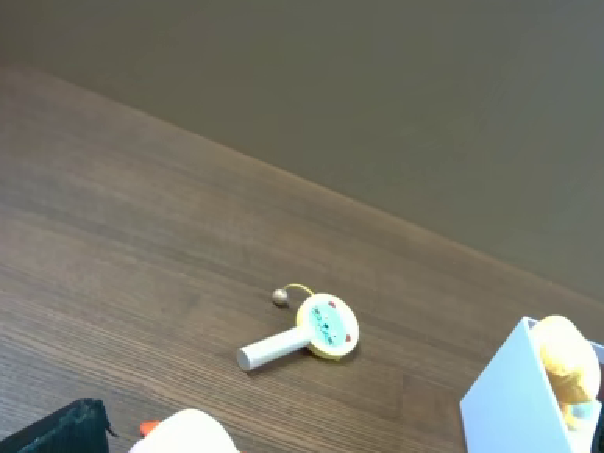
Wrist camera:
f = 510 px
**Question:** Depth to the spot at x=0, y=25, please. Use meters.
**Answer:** 0.605

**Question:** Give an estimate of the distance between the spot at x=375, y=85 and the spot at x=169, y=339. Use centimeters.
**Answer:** 36.0

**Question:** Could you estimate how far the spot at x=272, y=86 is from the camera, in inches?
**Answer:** 22.8

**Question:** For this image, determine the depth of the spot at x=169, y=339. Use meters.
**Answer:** 0.330

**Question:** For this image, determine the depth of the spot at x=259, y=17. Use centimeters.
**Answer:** 54.9

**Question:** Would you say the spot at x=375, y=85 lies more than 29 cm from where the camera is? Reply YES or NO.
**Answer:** YES

